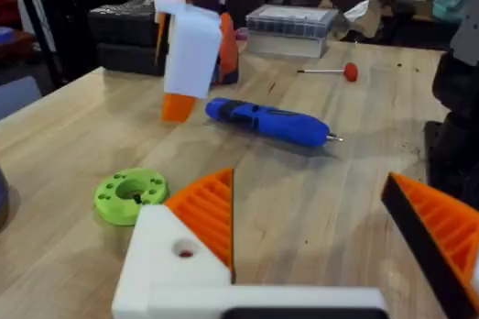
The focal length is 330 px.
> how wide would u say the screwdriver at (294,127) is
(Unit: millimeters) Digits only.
43
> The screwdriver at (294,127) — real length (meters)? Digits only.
0.224
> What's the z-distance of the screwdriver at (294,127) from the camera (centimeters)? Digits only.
48.4
